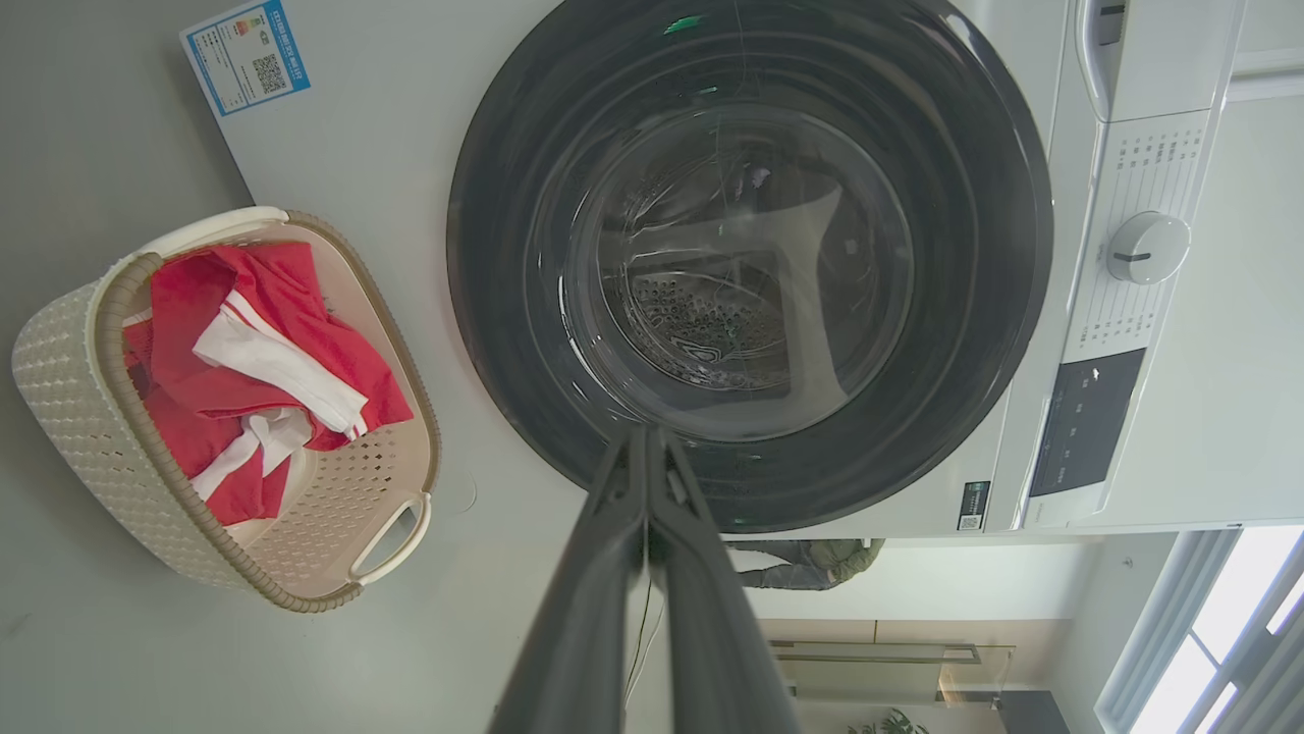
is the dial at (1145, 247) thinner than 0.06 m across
Yes.
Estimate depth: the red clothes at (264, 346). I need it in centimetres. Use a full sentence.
Measured from the camera, the red clothes at (264, 346) is 29.6 cm away.
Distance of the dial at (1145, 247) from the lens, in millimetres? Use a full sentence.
The dial at (1145, 247) has a depth from the camera of 295 mm.
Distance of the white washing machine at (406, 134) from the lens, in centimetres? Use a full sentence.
The distance between the lens and the white washing machine at (406, 134) is 31.8 cm.
